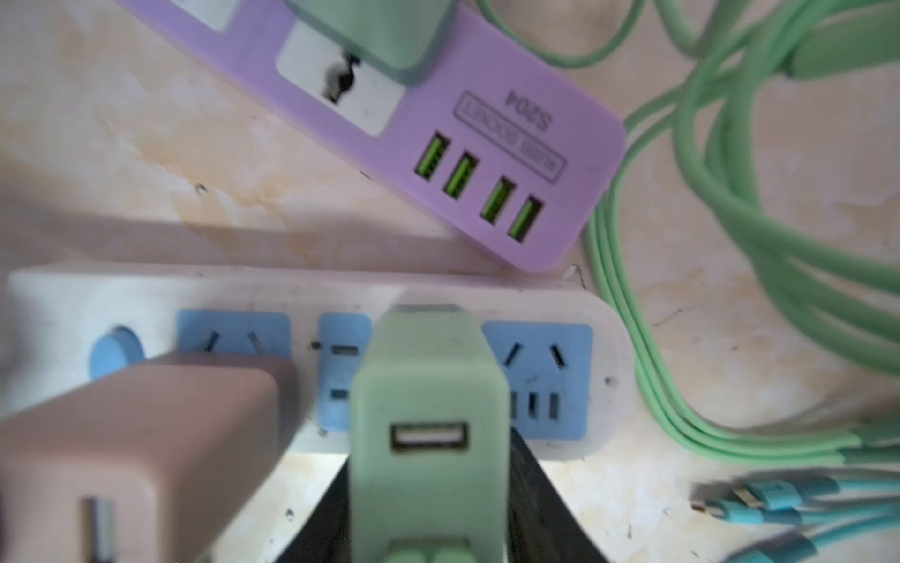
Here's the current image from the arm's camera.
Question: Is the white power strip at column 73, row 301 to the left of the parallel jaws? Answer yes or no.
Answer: yes

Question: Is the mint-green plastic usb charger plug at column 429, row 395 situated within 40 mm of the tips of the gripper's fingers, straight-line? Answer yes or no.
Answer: no

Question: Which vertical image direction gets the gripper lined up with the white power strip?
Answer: up

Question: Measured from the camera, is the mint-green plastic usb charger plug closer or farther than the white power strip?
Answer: closer

